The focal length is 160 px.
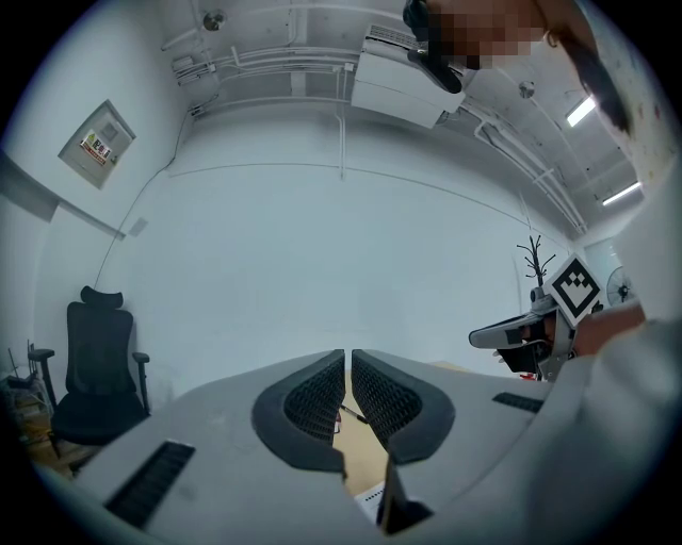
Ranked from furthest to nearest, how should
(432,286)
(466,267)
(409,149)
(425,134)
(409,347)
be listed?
(425,134)
(409,149)
(466,267)
(432,286)
(409,347)

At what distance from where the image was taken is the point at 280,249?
0.897 meters

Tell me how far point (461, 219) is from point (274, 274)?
150.4 cm

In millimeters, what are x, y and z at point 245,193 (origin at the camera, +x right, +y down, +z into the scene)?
(-679, -544, 943)

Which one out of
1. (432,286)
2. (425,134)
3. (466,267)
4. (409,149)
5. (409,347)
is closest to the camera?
(409,347)

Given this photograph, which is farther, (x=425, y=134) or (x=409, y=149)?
(x=425, y=134)

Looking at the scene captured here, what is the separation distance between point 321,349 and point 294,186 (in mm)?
1043

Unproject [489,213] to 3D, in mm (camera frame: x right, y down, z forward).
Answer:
(1495, -606, 1273)

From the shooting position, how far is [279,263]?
0.879 m

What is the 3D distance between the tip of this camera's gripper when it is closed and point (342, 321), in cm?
78.2

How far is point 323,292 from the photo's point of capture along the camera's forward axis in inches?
34.68

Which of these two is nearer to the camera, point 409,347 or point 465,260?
point 409,347

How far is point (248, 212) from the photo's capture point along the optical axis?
91.7 cm

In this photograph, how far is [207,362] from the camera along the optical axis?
0.690 m

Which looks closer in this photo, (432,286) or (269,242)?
(269,242)

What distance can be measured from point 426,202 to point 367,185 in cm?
49.6

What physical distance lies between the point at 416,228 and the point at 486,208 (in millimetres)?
1047

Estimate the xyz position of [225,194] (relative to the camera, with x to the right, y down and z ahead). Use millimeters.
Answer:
(-840, -551, 921)

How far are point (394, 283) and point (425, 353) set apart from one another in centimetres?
49.3

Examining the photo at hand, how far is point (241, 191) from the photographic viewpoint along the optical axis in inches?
37.12

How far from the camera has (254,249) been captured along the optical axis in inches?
34.37

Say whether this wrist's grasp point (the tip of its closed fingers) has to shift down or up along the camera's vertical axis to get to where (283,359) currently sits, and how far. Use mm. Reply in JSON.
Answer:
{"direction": "down", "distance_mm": 414}

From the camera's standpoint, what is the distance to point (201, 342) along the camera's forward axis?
71.0 centimetres

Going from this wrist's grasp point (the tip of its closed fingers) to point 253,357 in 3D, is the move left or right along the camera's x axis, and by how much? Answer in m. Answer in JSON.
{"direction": "left", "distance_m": 0.503}

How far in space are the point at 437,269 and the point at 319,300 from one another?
0.810m

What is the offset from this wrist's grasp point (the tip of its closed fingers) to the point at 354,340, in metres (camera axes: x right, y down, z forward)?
(0.046, 0.323, 0.737)

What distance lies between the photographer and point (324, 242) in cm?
94.4
